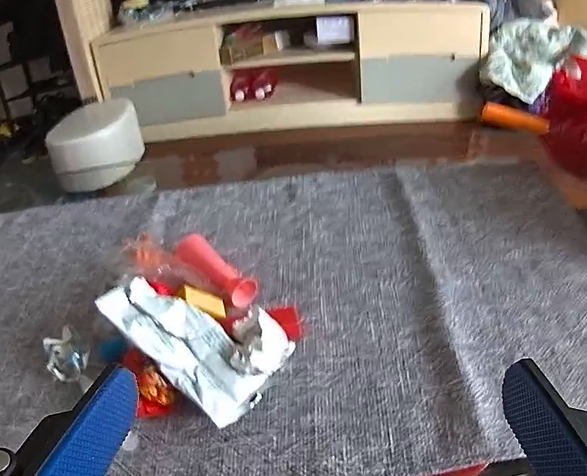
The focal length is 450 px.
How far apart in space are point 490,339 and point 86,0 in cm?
174.7

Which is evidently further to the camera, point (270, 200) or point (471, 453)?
point (270, 200)

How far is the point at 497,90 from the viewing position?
145.2 cm

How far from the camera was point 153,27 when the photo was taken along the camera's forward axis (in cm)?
147.4

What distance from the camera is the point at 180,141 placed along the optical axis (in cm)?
168.1

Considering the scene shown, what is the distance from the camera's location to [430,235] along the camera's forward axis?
44.9 cm

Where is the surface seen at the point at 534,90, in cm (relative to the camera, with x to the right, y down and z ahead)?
(84.8, -52.7, 137.0)

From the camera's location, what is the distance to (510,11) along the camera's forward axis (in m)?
1.45

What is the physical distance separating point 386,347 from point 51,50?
2.08 meters

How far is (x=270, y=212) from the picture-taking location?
0.52 meters

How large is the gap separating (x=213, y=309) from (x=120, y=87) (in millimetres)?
1491

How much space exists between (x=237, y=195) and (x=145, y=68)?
1248mm

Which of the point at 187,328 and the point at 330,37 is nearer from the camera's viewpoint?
the point at 187,328

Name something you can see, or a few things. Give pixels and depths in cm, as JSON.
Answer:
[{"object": "crumpled wrapper", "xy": [202, 347], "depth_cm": 31.8}]

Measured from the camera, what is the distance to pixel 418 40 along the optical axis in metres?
1.45

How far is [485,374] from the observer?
1.007ft

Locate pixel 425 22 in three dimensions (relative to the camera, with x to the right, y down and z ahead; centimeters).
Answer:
(45.5, -76.5, 141.0)

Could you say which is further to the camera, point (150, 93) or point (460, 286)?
point (150, 93)
